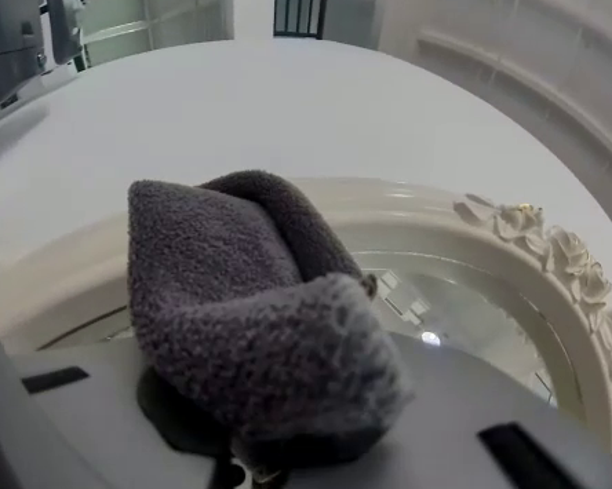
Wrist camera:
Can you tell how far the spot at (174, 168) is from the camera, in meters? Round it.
0.14 m or so.
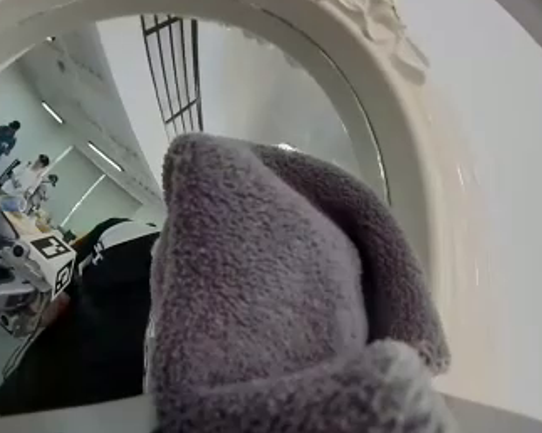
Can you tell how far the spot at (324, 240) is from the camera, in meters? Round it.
0.08 m or so.
